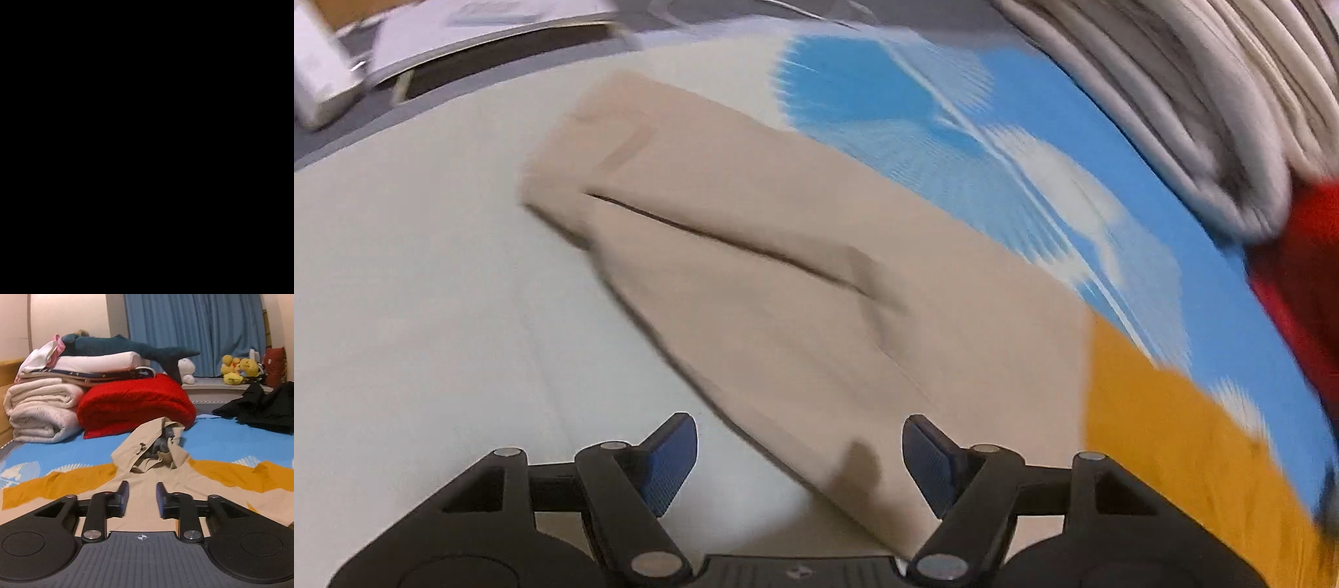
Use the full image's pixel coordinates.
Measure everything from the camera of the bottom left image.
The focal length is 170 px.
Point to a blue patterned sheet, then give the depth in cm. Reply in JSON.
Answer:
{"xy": [246, 441], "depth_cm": 63.6}

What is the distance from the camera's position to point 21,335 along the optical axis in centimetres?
102.2

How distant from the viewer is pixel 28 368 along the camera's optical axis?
79.0 cm

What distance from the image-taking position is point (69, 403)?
84.0cm

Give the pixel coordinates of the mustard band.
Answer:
(53,486)

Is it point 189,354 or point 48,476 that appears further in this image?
point 189,354

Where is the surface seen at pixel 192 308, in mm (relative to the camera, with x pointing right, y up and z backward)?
(529, 1526, -1458)

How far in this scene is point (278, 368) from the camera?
1.004m

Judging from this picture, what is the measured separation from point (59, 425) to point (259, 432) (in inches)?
39.58

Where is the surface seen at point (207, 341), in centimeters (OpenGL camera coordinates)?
(69.4, 113.3, -161.6)

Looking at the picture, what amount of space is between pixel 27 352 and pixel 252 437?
1.877 metres

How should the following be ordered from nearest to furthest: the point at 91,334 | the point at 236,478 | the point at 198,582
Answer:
the point at 198,582 < the point at 236,478 < the point at 91,334

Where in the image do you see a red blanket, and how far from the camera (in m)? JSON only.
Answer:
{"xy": [135, 402], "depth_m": 0.752}

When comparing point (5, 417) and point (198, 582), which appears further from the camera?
point (5, 417)

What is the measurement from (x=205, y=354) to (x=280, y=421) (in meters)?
1.351

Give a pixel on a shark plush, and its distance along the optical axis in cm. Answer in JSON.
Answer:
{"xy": [121, 348], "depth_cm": 85.7}

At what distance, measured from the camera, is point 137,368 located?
2.703 feet

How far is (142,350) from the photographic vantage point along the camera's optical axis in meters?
0.863

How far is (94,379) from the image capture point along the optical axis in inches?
33.29

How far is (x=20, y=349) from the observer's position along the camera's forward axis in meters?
1.056

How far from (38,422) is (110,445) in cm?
49.9
